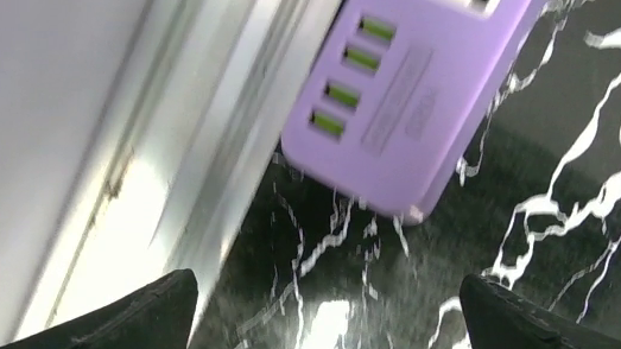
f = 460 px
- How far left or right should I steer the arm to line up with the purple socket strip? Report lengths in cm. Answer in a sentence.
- With respect to the gripper tips, the lateral displacement of the purple socket strip is 3.0 cm right.
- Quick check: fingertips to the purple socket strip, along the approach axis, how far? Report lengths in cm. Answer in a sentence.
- The fingertips would draw even with the purple socket strip after a forward move of 4.7 cm.
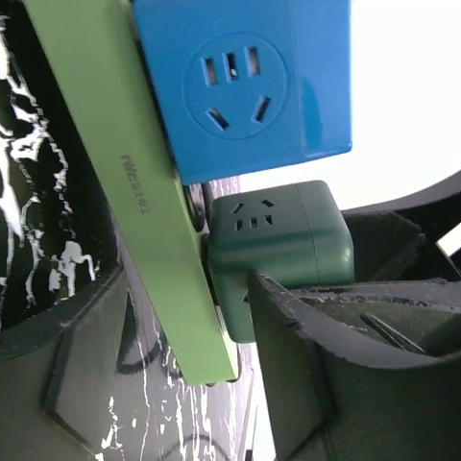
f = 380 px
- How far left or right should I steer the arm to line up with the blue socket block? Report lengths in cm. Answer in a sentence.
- With respect to the gripper tips, the lateral displacement of the blue socket block is 1.9 cm right.
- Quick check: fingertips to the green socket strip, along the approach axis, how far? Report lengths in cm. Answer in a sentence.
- The fingertips would draw even with the green socket strip after a forward move of 3.3 cm.
